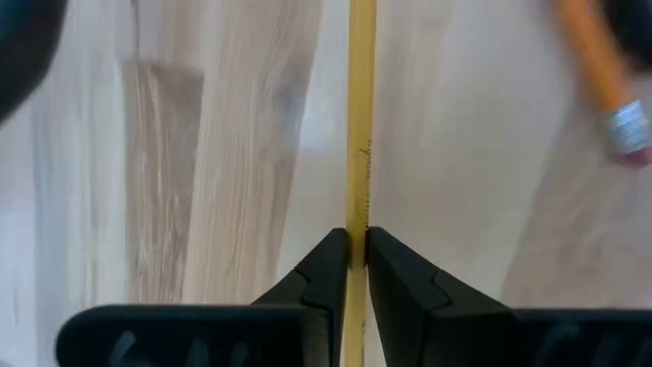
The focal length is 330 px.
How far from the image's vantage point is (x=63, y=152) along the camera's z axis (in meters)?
0.155

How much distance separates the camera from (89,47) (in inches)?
5.54

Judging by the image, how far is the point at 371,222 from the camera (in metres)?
0.129

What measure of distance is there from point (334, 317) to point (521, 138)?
92 mm

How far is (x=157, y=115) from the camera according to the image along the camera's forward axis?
0.461 feet

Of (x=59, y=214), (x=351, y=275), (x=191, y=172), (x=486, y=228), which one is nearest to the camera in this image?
(x=351, y=275)

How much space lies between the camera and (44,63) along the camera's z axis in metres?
0.147

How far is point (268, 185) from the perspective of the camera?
136 mm

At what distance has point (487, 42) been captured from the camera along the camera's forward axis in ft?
0.356

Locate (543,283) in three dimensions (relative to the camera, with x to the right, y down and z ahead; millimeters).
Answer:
(79, 36, 120)

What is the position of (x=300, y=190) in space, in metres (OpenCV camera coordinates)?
(-0.011, 0.001, 0.133)

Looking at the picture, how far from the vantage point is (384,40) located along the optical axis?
0.115m

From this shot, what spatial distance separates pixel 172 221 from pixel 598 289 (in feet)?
0.564

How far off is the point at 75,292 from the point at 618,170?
24.6cm

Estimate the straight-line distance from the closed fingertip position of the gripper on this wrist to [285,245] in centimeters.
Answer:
4.2

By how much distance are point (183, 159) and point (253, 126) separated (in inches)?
1.41

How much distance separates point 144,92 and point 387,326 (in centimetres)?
13.3

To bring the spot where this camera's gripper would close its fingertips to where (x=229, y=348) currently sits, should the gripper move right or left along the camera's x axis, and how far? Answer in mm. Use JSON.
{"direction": "left", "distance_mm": 21}

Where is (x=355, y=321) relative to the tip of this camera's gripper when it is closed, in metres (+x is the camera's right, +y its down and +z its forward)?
(-0.002, 0.023, -0.007)

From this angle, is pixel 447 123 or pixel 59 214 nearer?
pixel 447 123

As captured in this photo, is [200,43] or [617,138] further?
[200,43]

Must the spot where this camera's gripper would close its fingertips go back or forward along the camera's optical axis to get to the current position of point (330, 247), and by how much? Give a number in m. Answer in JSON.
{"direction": "back", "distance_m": 0.021}

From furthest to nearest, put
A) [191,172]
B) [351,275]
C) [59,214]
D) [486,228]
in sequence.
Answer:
1. [59,214]
2. [191,172]
3. [486,228]
4. [351,275]

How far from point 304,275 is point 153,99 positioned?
0.112 meters

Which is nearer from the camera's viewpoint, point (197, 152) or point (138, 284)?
point (197, 152)

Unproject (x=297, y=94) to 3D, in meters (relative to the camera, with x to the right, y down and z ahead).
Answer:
(-0.012, -0.035, 0.126)

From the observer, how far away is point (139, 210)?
0.152m
